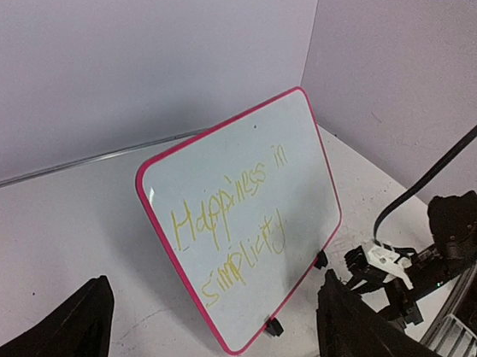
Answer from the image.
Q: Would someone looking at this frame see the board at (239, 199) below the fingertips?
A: no
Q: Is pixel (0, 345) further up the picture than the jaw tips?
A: no
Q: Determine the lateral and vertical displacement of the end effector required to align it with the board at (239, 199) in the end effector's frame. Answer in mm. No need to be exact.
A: 27 mm right and 117 mm down
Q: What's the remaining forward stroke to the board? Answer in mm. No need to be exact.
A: 221 mm
